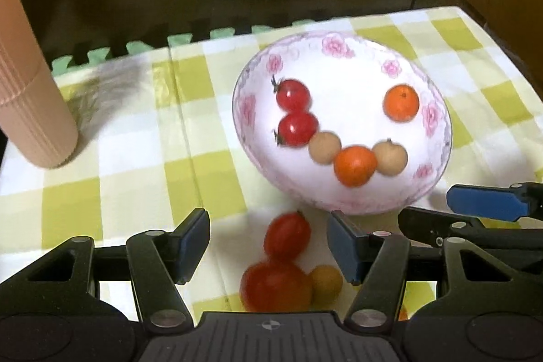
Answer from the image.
Input: Could a parallel gripper set to 1 cm close around the brown round fruit at pixel (325,144)? Answer yes or no.
Output: No.
Input: For the dark red tomato at pixel (287,235) and the white flowered plate, which is farther from the camera?
Output: white flowered plate
Input: Between the peach ribbed roll and the brown round fruit at pixel (325,144), which is at greater depth?
Output: brown round fruit
